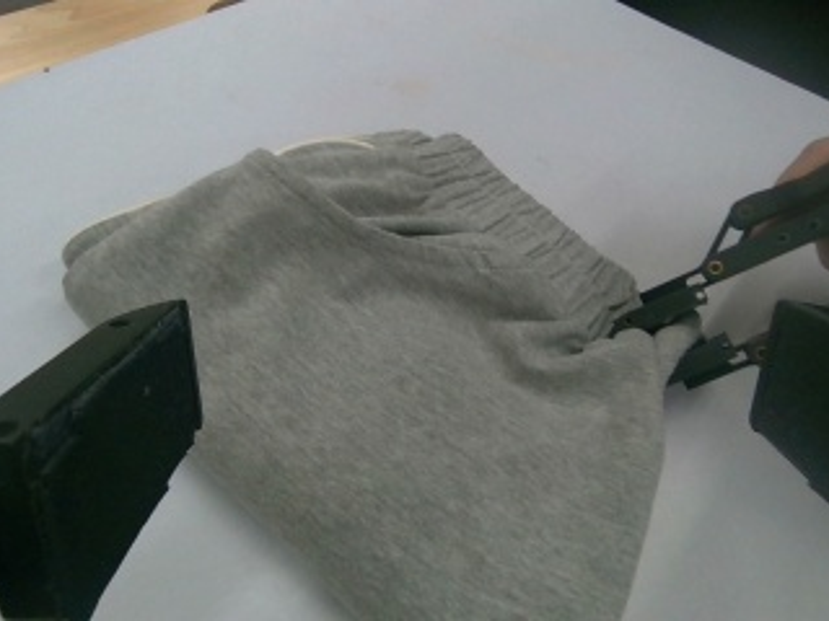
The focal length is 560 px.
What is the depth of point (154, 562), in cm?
17.7
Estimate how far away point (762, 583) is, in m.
0.202
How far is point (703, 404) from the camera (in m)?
0.244
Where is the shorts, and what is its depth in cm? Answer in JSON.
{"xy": [410, 389], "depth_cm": 19.8}
